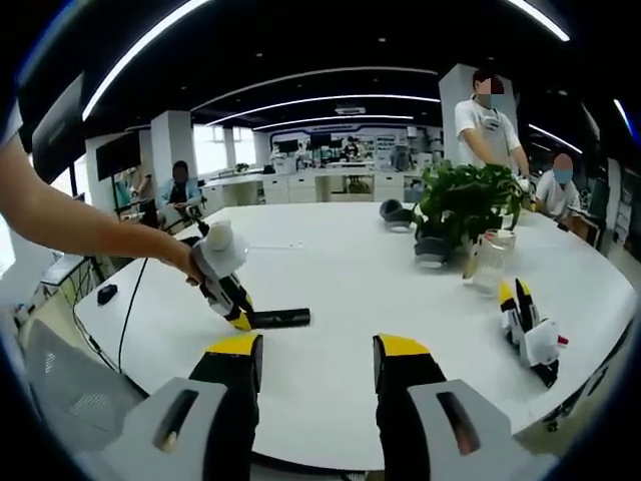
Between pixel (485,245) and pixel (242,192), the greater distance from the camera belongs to pixel (242,192).
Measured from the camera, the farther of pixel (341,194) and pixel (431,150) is pixel (431,150).
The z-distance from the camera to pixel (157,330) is 12.9 inches.
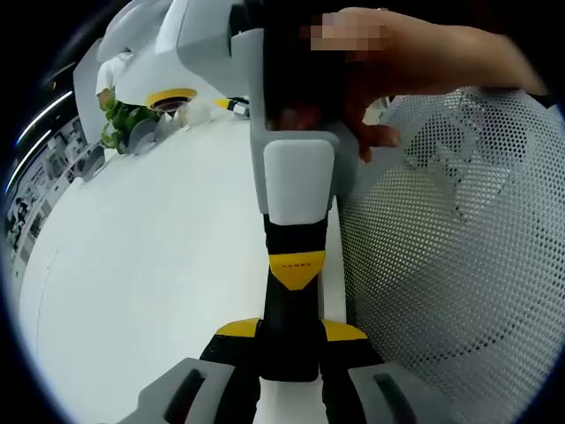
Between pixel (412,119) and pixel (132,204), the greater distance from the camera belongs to pixel (132,204).
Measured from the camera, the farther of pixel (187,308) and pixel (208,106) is pixel (208,106).
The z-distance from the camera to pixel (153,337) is 4.0 inches.
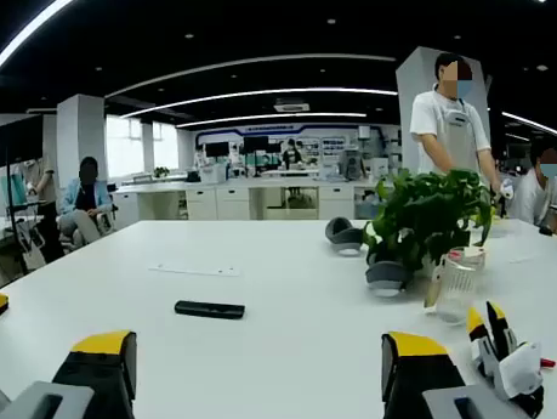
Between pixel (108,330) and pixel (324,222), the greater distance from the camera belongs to pixel (324,222).
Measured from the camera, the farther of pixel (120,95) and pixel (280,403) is pixel (120,95).
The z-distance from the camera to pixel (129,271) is 26.0 inches.
